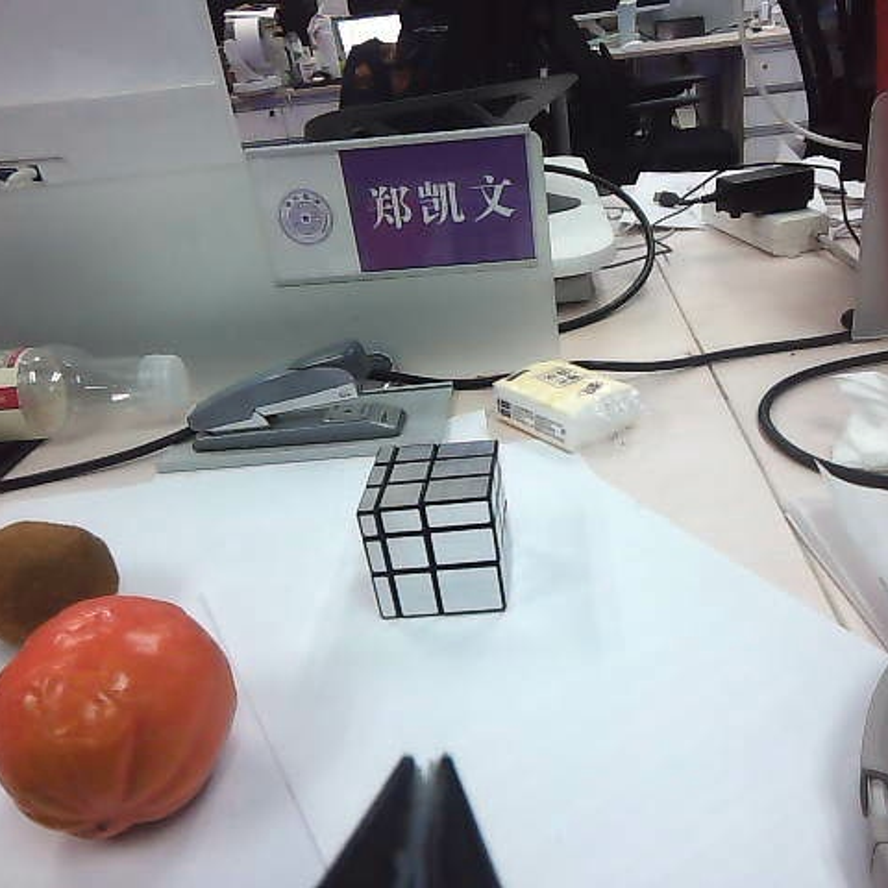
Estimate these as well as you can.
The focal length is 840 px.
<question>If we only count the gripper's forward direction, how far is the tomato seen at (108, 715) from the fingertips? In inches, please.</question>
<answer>4.4 inches or so.</answer>
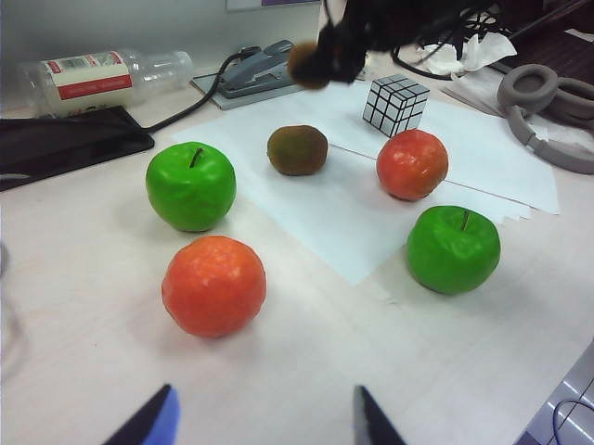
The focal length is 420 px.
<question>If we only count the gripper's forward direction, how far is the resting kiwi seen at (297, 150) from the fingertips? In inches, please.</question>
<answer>15.0 inches or so.</answer>
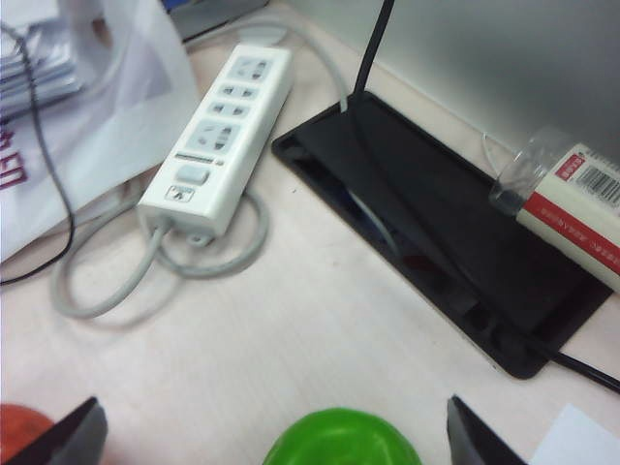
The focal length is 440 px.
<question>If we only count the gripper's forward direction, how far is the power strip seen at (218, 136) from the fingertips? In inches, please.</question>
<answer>10.4 inches or so.</answer>
